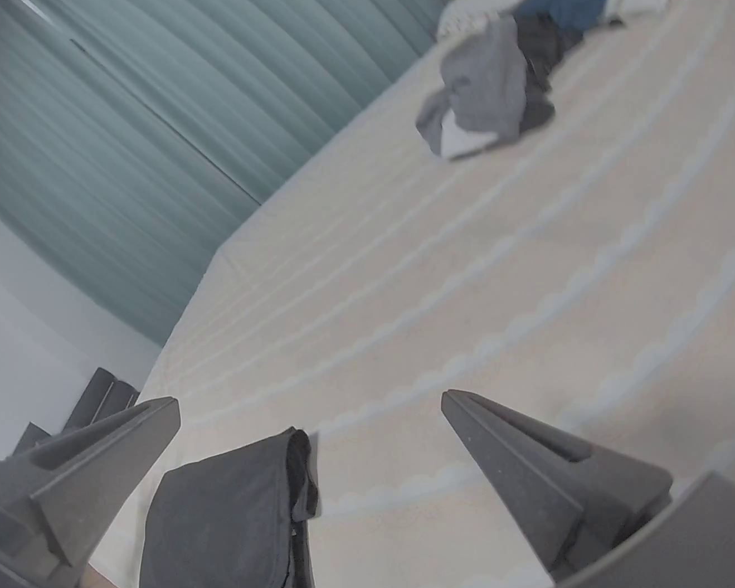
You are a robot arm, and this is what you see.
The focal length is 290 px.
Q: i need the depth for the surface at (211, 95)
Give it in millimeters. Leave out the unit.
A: 1102
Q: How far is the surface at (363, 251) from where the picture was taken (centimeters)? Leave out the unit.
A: 42.6
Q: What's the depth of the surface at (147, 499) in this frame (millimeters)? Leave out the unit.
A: 361
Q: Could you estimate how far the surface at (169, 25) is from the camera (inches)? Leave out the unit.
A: 32.0
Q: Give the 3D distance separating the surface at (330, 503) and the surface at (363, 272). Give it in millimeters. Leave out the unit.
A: 271
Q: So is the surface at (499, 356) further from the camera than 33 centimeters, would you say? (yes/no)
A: No
